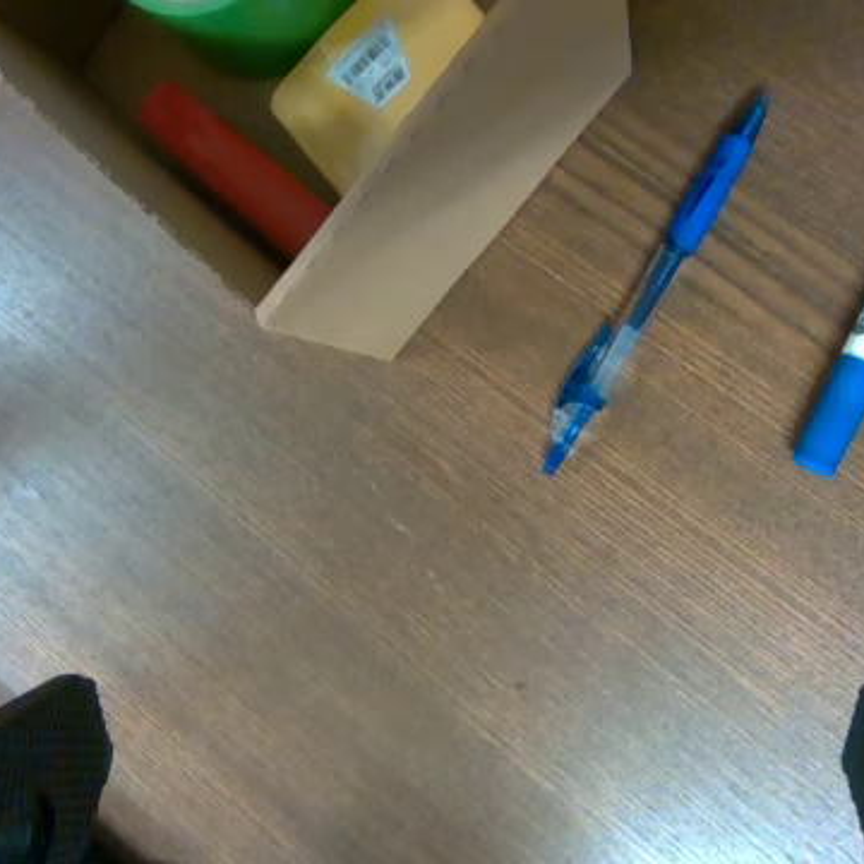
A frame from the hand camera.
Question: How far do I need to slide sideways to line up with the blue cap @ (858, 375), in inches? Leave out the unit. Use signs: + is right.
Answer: +4.6

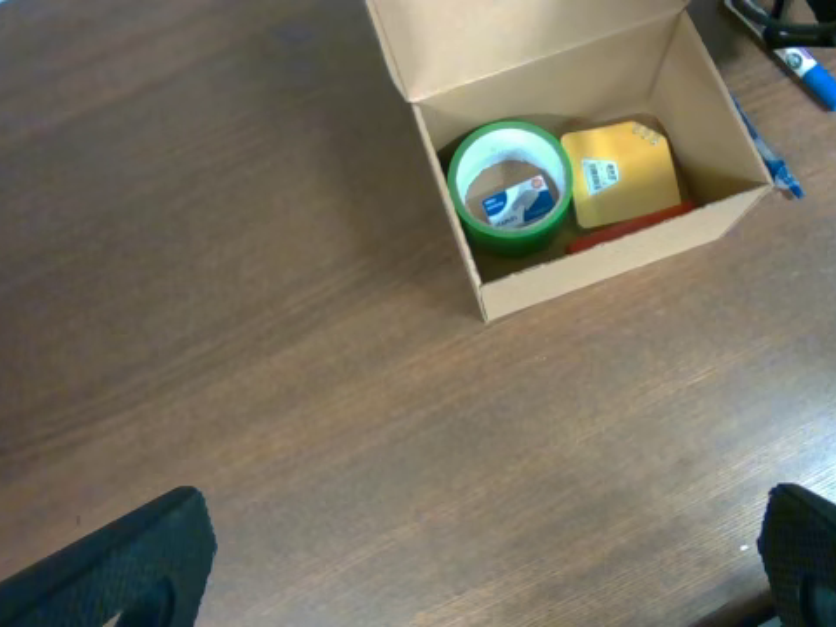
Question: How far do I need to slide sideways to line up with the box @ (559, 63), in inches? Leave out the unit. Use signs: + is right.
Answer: +1.7

